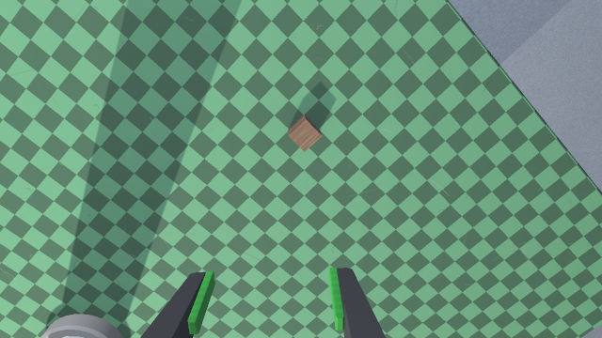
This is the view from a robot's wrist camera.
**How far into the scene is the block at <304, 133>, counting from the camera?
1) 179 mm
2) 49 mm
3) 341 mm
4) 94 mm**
3

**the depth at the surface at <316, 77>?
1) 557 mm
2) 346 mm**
2

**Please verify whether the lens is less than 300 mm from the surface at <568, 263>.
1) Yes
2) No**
2

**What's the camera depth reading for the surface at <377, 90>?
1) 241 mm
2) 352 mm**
2

